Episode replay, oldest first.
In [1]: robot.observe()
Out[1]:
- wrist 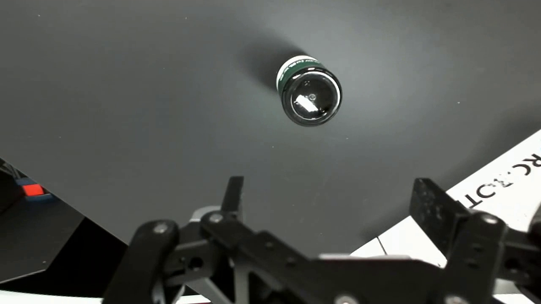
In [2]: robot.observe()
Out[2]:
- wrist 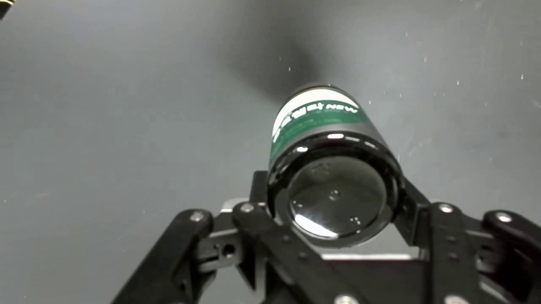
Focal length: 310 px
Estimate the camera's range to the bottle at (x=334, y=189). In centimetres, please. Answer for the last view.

The bottle at (x=334, y=189) sits about 13.6 cm away.

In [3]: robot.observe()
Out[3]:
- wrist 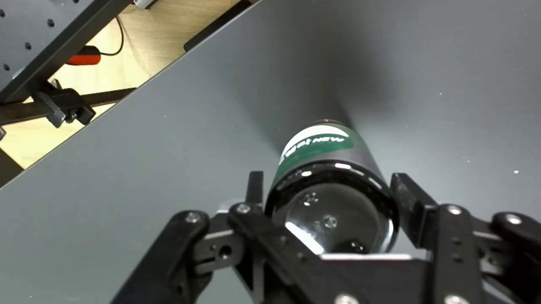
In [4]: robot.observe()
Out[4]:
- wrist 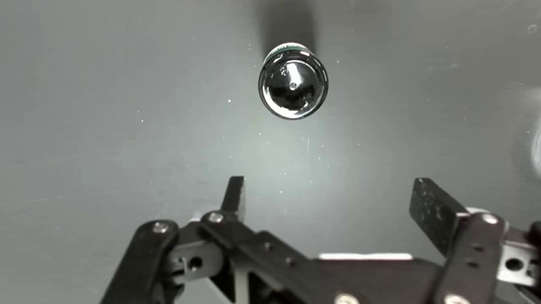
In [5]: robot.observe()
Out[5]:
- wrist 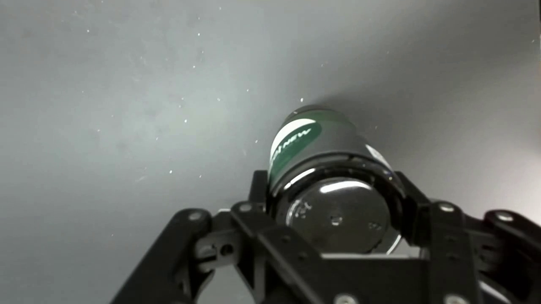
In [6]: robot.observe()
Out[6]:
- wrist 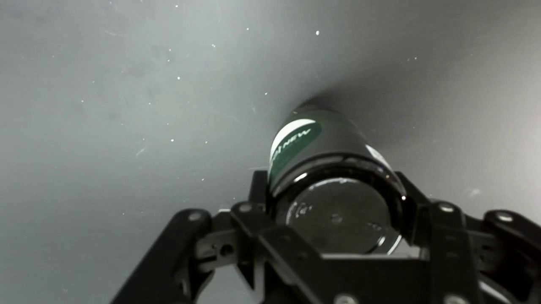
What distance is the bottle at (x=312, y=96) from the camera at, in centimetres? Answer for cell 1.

Roughly 31.8 cm.

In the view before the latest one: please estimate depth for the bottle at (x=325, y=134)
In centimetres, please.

Close to 16.8 cm.

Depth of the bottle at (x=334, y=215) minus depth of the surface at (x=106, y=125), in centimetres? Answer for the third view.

-13.4 cm, approximately.

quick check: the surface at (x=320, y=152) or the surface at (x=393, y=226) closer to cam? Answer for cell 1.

The surface at (x=320, y=152) is closest.

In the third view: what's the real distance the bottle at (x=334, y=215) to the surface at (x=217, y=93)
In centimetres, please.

Approximately 15.4 cm.

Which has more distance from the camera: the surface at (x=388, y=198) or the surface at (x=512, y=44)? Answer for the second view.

The surface at (x=512, y=44), I'd say.

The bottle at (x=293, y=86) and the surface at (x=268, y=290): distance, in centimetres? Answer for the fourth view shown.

22.1 cm or so.

